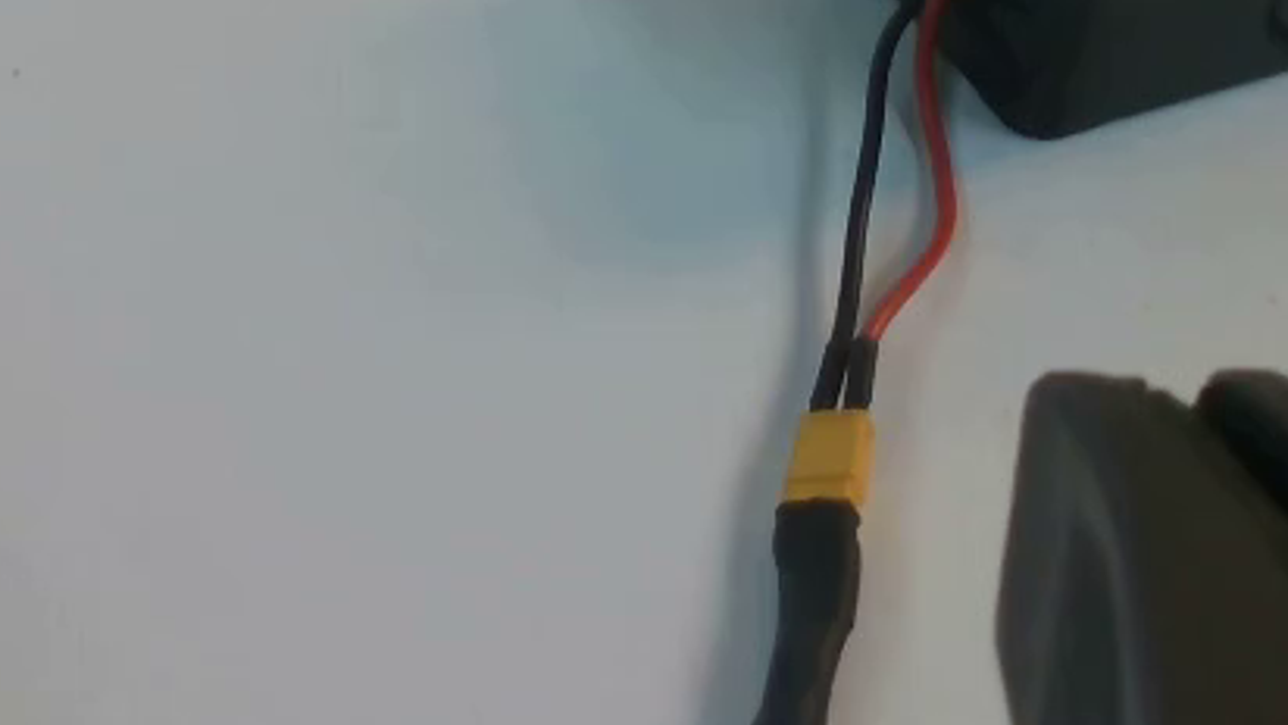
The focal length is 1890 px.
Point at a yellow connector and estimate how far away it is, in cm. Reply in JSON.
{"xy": [826, 454], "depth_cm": 25.6}
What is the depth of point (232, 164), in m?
0.315
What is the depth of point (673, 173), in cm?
30.8
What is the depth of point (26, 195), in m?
0.311
